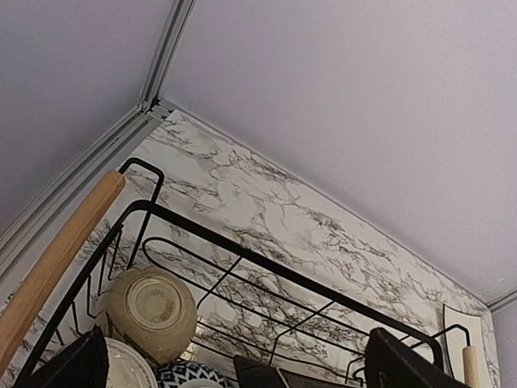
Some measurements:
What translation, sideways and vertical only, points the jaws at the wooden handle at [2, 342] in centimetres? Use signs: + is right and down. [-12.8, 4.2]
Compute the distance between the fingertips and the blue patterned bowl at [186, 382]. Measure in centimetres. 22.8
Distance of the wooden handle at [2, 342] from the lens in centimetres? 12.6
